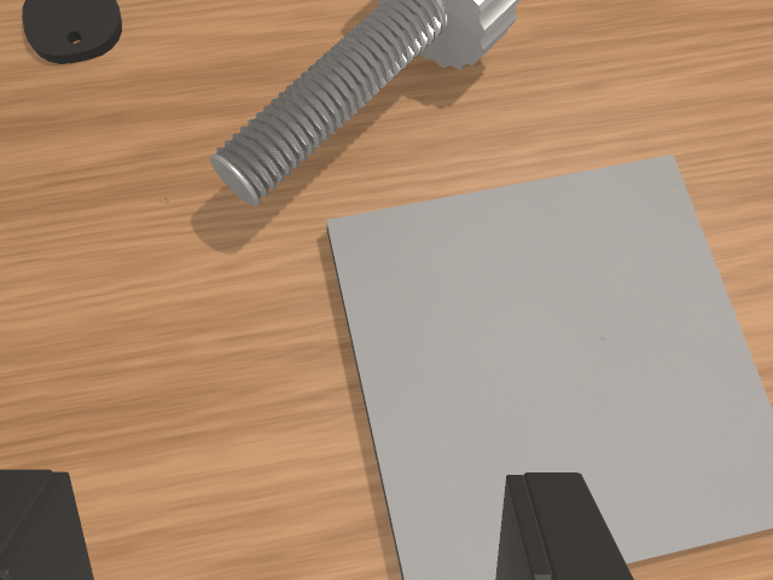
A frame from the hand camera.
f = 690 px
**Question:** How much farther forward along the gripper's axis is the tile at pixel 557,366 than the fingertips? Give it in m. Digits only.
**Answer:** 0.070

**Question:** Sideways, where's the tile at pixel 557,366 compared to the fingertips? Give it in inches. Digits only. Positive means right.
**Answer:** 2.1

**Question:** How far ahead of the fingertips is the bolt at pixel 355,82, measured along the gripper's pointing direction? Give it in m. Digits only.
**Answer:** 0.100

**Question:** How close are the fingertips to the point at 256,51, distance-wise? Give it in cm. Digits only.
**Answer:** 14.4

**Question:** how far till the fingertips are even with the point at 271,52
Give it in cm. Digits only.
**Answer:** 13.4

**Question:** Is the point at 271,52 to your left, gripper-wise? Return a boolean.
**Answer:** true

